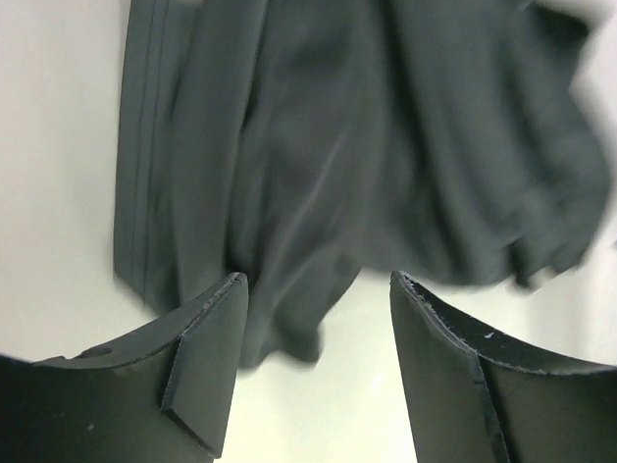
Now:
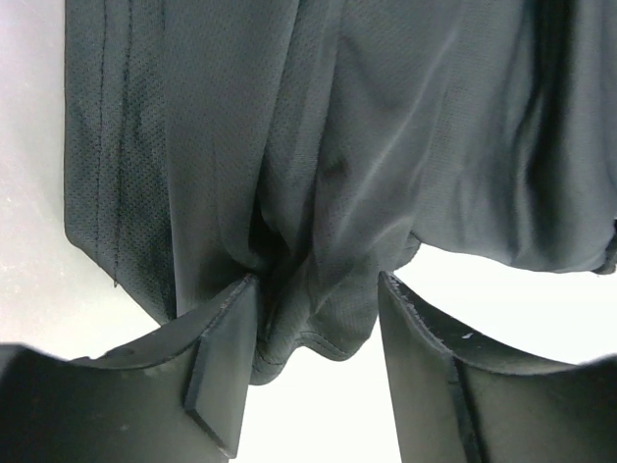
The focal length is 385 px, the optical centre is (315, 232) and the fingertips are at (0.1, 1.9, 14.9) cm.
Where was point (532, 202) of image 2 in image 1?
[440, 240]
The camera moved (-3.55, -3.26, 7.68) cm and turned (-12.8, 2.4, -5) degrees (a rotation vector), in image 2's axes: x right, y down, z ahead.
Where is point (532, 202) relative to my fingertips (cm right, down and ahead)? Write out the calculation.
Same point in image 1: (440, 240)
Lens distortion: small
Without the rotation = (440, 240) rotated by (12.8, -2.4, 5) degrees = (427, 164)
Parallax in x = 427 - 532 = -105 px
Pixels from centre = 427 - 315 = 112 px
Depth = (focal length × move right - pixels from centre × move ahead) / parallax = (385 × (-3.55) - 112 × 7.68) / (-105) = (-1366.75 - 860.16) / (-105) = -2226.91 / (-105) = 21.2 cm
Right of the camera ≈ 12.1 cm
Down from the camera ≈ -1.7 cm
From the fingertips = (right, down, depth) - fingertips = (12.1, -1.7, 21.2) - (0.1, 1.9, 14.9) = (12.0, -3.6, 6.3) cm
Between the fingers? no
